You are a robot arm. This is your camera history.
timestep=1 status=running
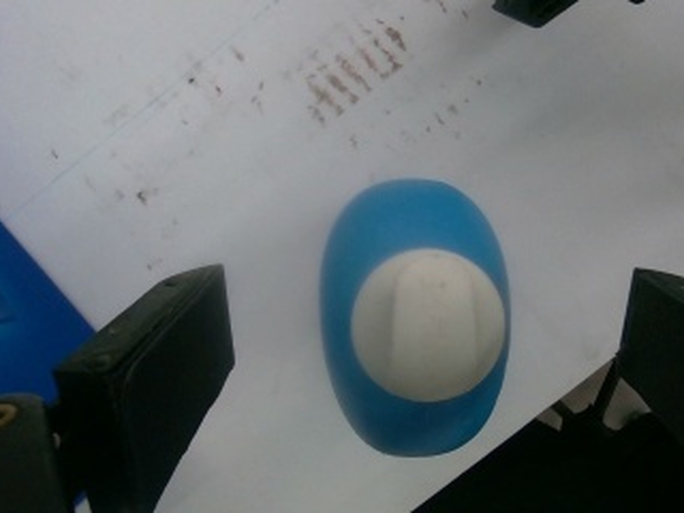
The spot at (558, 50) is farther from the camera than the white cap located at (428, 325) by 182 millimetres.
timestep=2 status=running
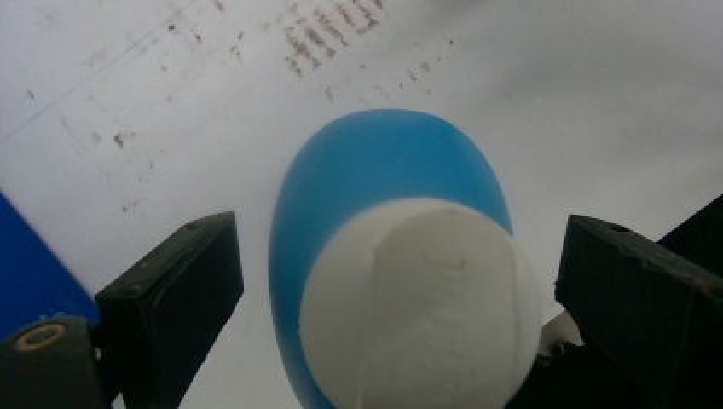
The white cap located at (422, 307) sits 41 millimetres from the camera.
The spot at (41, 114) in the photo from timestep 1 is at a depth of 293 millimetres.
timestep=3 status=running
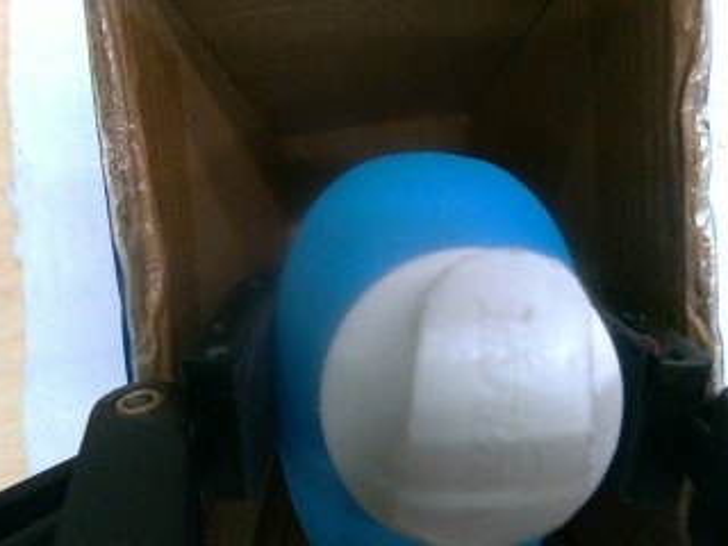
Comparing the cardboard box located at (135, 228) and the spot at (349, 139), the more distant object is the spot at (349, 139).
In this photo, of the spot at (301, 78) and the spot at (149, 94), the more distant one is the spot at (301, 78).
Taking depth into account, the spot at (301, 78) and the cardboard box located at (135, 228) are 94 millimetres apart.
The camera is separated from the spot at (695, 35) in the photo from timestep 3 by 80 millimetres.
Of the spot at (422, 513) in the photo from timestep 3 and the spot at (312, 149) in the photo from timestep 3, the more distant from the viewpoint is the spot at (312, 149) in the photo from timestep 3.
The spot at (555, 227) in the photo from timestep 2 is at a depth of 243 millimetres.
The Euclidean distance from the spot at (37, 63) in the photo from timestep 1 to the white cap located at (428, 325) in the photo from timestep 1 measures 312 millimetres.
